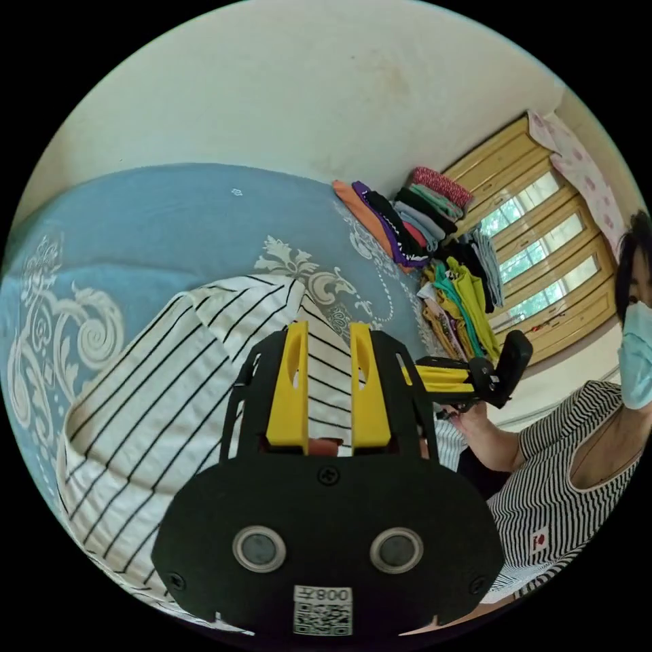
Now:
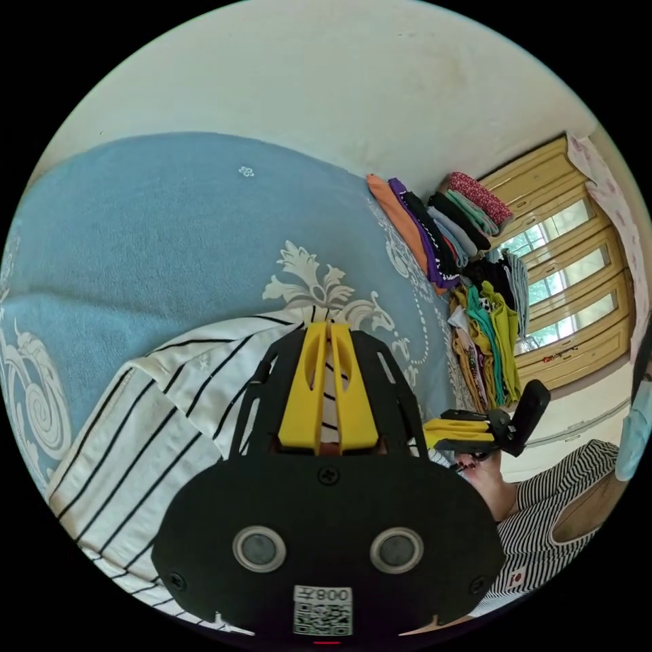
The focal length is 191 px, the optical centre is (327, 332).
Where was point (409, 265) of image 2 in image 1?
[374, 250]
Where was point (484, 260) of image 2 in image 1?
[454, 242]
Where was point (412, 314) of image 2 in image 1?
[376, 286]
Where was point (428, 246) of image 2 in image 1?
[390, 233]
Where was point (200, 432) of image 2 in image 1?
[216, 337]
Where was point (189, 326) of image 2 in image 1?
[211, 279]
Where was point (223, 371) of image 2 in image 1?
[231, 306]
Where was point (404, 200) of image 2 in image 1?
[366, 198]
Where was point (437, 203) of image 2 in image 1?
[402, 197]
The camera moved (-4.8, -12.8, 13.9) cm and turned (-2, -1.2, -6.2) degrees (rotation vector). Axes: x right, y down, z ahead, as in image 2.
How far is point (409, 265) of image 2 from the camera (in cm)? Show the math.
In image 1: (374, 250)
Lens distortion: too large to triangulate
Depth by eye ≈ 72.5 cm
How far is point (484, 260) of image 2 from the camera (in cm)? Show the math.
In image 1: (454, 242)
Lens distortion: too large to triangulate
Depth by eye ≈ 112.2 cm
